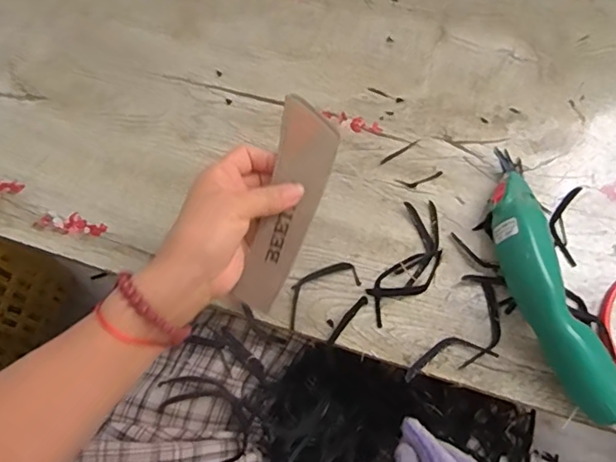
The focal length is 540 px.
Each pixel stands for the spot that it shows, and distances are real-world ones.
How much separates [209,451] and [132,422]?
2.82 inches

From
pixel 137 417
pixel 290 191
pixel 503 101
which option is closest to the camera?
pixel 290 191

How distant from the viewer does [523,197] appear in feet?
1.542

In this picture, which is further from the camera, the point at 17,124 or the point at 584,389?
the point at 17,124

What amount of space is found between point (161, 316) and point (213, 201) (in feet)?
0.279

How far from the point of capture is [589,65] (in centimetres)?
55.8

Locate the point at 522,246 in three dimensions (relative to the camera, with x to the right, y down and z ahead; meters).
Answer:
(0.180, 0.013, 0.442)

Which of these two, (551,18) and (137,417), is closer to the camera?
(137,417)

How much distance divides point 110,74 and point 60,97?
5.6cm

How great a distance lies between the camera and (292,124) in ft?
1.370

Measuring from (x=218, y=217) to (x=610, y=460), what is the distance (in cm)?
81.4

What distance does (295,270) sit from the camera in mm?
488

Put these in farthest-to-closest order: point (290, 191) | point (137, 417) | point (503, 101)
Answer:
1. point (503, 101)
2. point (137, 417)
3. point (290, 191)

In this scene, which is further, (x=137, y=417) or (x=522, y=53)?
(x=522, y=53)

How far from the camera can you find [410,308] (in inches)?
18.70

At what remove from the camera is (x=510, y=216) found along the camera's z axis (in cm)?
45.6

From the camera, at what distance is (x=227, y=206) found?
1.221ft

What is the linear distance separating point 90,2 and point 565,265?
57.8cm

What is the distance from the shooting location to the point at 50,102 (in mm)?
571

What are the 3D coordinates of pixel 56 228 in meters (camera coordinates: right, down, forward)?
(-0.236, -0.002, 0.516)

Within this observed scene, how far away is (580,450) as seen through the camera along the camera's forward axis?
83.9cm

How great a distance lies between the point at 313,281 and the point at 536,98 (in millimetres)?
301

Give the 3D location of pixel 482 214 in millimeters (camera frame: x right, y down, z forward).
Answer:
(164, -15, 499)
